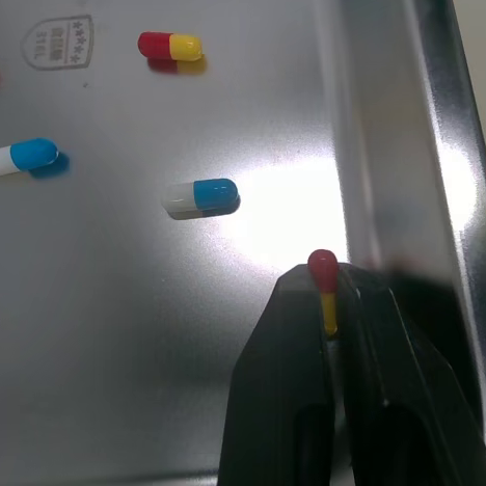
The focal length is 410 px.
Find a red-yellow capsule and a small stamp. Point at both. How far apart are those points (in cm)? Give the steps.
Red-yellow capsule: pixel (321, 270), depth ≈ 9.9 cm
Small stamp: pixel (58, 42), depth ≈ 13.0 cm
Gap in the image plane ≈ 10.8 cm
Depth gap = 13.0 - 9.9 = 3.1 cm
Distance = √(gap in the image plane² + depth gap²) = √(10.8² + 3.1²) = 11.2 cm
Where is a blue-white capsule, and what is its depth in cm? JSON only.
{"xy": [200, 198], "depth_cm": 10.7}
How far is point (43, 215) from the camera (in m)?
0.115
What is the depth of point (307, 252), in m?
0.109
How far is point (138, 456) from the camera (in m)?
0.098
